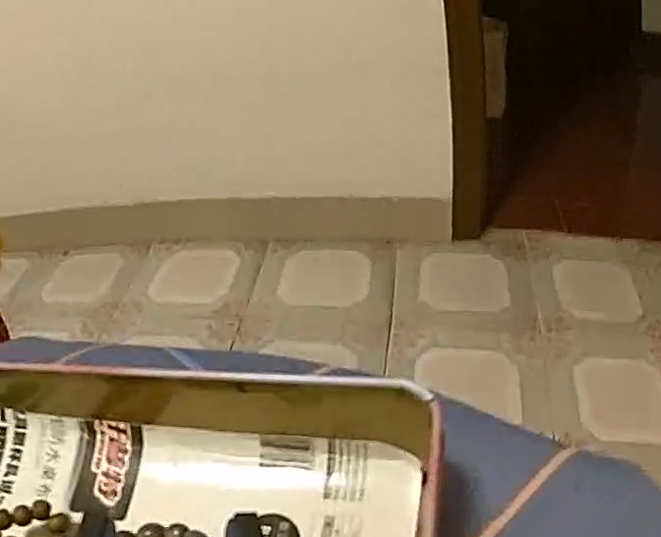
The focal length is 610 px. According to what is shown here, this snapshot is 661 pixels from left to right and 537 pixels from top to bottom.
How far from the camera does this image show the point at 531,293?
1.185 meters

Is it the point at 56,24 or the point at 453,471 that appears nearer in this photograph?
the point at 453,471

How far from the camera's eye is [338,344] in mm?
1115

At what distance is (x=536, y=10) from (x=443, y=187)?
162.6 cm

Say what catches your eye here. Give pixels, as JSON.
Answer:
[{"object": "open metal tin", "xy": [422, 525]}]

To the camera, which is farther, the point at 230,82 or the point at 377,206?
the point at 377,206

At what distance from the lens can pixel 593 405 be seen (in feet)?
3.108

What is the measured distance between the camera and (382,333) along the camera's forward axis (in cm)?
113.0

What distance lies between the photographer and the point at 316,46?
3.679ft

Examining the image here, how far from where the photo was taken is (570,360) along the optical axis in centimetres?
103.3

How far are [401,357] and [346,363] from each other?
101 mm

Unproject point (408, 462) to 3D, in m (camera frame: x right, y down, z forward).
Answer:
(0.025, 0.057, 0.174)

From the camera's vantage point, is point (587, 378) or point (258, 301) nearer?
point (587, 378)

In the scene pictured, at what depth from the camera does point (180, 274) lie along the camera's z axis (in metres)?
1.332

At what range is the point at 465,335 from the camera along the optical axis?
1.107 m

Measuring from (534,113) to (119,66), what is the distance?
1.328m

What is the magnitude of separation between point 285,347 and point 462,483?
37.64 inches

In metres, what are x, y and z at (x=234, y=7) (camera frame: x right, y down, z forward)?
(-0.153, -0.507, 1.081)
